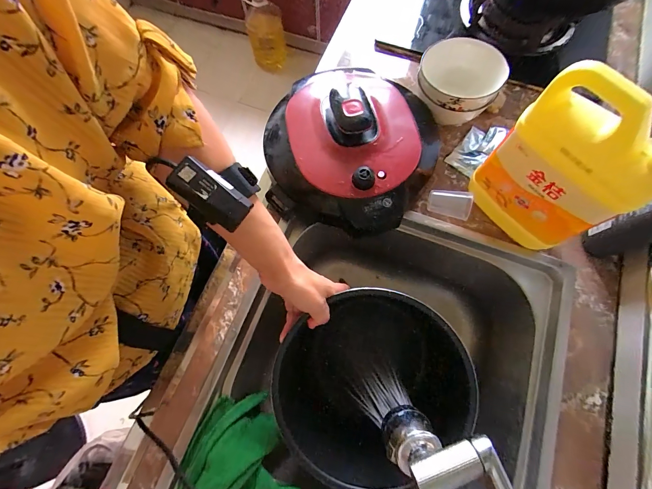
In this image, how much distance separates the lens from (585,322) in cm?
43.2

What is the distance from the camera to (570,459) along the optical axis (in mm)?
375

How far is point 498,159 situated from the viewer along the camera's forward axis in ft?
1.285

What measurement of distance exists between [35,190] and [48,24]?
0.332ft

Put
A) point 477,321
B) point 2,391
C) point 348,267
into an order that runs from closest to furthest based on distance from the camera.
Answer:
point 2,391, point 477,321, point 348,267

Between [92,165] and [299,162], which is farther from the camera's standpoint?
[299,162]

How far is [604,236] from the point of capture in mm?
429

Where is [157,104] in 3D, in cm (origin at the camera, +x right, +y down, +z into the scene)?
(-14.0, -11.6, 25.6)

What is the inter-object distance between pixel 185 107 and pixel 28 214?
0.489ft

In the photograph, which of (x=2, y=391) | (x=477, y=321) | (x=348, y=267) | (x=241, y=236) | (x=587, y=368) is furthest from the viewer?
(x=348, y=267)

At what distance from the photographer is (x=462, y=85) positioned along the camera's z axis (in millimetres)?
494

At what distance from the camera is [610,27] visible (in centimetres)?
59.9

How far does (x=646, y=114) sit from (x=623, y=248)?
23.1 centimetres

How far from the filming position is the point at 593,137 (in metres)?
0.297

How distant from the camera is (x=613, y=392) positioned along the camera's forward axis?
0.400 m

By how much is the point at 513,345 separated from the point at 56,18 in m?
0.627

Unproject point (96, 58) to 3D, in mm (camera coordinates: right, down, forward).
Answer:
(-159, -129, 214)

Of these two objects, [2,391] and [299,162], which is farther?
[299,162]

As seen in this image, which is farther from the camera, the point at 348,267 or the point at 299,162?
the point at 348,267

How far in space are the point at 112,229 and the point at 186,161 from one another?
3.06 inches

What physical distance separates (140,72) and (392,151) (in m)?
0.305

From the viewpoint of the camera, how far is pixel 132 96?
243 millimetres

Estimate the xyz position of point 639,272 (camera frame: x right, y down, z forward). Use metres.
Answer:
(0.416, 0.037, 0.409)
